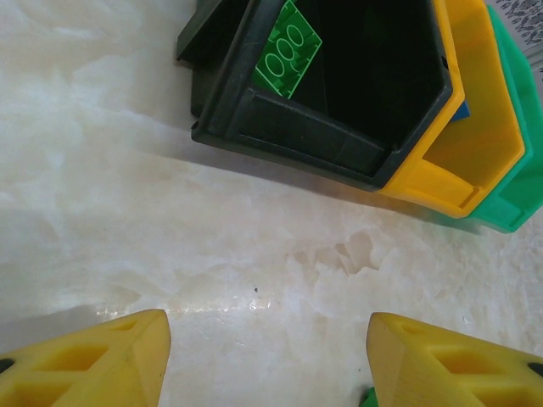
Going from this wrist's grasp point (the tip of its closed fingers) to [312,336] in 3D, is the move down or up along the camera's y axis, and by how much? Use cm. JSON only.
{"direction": "down", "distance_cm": 3.5}

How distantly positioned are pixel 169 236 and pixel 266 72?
0.313ft

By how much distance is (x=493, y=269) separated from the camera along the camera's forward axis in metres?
0.369

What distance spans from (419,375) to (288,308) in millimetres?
112

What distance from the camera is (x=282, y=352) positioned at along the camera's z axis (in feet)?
0.539

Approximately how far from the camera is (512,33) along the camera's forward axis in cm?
65.0

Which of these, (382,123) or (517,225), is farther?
(517,225)

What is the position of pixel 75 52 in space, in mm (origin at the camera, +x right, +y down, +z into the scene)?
(-77, -62, 134)

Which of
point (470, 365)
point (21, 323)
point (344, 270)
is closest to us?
point (470, 365)

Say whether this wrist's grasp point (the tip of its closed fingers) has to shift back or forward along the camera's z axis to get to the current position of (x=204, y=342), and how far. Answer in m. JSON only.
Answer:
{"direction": "forward", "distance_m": 0.046}

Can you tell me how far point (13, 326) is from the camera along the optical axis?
0.337ft

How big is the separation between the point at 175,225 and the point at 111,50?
0.267ft

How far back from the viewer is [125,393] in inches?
2.65

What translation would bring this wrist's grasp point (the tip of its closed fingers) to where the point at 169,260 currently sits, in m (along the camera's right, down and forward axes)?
(-0.041, -0.012, 0.045)

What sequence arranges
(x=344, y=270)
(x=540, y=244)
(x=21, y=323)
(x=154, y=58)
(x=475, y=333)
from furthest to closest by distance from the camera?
(x=540, y=244) > (x=475, y=333) > (x=344, y=270) > (x=154, y=58) > (x=21, y=323)

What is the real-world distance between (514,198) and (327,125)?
0.977 ft

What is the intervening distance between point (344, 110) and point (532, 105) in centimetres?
25.4

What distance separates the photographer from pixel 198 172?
0.158 metres

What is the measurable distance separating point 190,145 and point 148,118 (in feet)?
0.073

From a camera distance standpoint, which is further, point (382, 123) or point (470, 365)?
point (382, 123)

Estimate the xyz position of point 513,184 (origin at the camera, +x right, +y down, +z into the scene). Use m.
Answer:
(0.261, -0.023, 0.348)

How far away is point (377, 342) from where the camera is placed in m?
0.086

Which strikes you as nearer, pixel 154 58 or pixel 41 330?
pixel 41 330

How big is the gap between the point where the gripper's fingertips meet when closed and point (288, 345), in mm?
83

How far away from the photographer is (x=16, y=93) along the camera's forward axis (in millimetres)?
117

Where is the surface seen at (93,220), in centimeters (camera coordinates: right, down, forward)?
(-6.4, 0.5, 12.4)

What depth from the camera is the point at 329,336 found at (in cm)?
18.7
